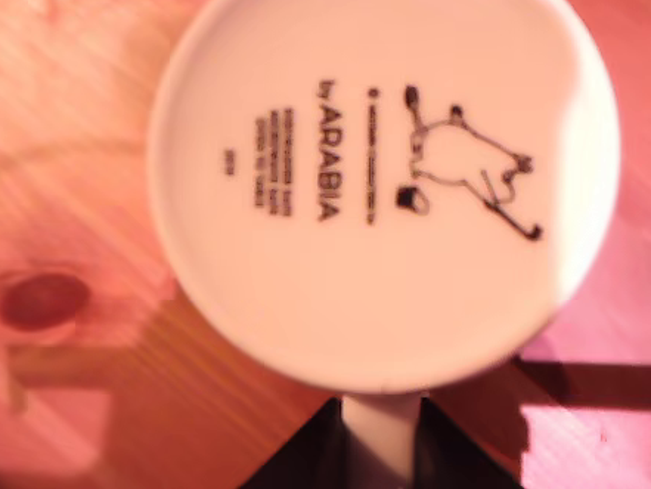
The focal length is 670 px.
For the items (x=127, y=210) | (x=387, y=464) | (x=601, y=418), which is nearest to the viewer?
(x=387, y=464)

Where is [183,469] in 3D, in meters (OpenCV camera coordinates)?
(-0.039, 0.062, 0.187)

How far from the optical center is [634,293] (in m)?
0.169

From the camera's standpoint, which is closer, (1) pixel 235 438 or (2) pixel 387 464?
(2) pixel 387 464

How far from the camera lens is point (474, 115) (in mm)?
97

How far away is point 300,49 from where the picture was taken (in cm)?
10.1

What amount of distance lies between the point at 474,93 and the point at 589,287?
9.4 cm

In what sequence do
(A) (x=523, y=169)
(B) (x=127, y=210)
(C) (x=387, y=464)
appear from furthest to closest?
1. (B) (x=127, y=210)
2. (C) (x=387, y=464)
3. (A) (x=523, y=169)

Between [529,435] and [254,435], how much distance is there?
7.4cm

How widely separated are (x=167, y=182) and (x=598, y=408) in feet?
0.416

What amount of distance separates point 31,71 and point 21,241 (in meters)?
0.048

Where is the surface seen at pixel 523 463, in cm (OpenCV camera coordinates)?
(5.2, 5.7, 17.1)

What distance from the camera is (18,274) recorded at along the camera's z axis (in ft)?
0.649

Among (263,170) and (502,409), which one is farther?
(502,409)

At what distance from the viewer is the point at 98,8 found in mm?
198

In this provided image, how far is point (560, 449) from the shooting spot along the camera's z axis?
17.0 centimetres

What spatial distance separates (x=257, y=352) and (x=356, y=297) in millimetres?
16

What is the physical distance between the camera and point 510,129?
0.313ft

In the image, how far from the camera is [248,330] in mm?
97

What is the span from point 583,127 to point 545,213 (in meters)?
0.013

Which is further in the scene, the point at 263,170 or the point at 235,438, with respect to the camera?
the point at 235,438

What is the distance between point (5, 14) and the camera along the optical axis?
0.202m

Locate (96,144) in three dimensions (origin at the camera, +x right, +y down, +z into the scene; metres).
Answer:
(-0.064, -0.028, 0.196)
